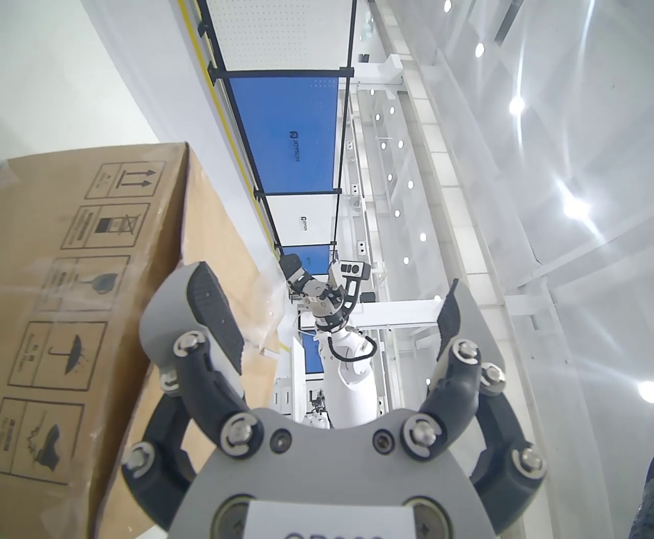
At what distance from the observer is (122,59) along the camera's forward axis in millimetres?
998

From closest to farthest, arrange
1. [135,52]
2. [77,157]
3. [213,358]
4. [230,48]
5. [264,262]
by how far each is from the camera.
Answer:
[213,358] → [77,157] → [135,52] → [230,48] → [264,262]

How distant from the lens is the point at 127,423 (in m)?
0.110

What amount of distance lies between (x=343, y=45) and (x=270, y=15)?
0.570m

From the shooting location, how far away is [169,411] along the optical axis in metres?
0.076

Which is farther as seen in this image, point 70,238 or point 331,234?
point 331,234

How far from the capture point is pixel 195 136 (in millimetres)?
1728

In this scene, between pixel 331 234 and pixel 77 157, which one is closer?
pixel 77 157

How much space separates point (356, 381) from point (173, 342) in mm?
416

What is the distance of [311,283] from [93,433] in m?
0.372

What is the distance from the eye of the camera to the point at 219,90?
2138 millimetres

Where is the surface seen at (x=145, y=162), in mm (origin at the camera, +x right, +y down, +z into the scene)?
(-132, -75, 164)

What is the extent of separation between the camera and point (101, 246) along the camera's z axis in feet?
0.442

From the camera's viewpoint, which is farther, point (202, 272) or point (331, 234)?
point (331, 234)

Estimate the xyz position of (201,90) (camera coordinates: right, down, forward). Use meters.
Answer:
(-1.020, -1.386, 1.802)

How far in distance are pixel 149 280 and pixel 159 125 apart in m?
1.671

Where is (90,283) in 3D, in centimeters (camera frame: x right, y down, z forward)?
(-13.2, 0.8, 12.5)

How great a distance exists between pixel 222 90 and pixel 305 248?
117.45 inches

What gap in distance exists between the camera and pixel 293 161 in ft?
9.466

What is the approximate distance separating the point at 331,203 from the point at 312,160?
0.852m

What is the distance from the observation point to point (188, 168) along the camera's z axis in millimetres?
169

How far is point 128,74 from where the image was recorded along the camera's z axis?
3.433ft

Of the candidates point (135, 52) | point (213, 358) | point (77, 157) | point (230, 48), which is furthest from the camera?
point (230, 48)
